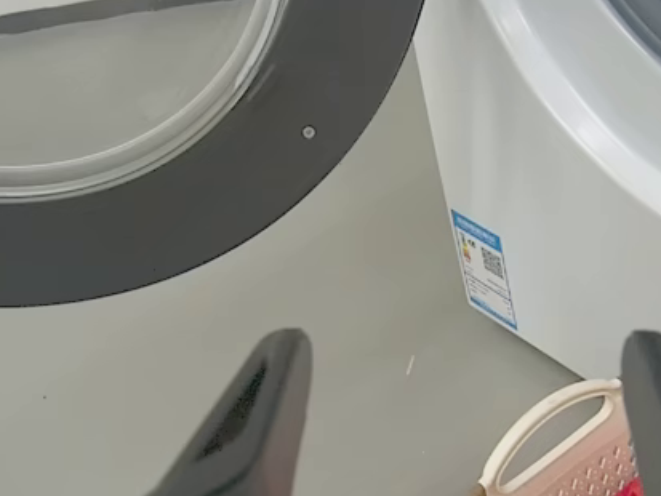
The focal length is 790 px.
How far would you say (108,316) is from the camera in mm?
906

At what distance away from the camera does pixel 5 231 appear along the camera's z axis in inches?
18.57

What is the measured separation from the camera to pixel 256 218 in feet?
1.68

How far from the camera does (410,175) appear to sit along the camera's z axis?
99.0 centimetres

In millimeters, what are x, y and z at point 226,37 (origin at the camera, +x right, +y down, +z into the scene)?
(-57, -118, 449)

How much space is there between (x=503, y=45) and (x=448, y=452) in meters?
0.33

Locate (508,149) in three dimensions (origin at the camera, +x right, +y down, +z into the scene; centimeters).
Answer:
(12.8, -7.0, 55.5)

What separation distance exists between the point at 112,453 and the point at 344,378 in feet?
0.70

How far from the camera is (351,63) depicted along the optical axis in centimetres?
47.2

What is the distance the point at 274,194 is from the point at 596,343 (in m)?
0.27

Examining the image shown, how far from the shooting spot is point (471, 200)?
0.64 metres

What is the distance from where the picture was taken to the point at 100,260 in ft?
1.64

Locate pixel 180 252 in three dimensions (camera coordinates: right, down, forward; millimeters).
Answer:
(-93, 3, 511)

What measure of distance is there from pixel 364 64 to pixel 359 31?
0.068ft

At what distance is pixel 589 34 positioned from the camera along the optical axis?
45.2 centimetres

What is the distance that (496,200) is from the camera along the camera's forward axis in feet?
1.98
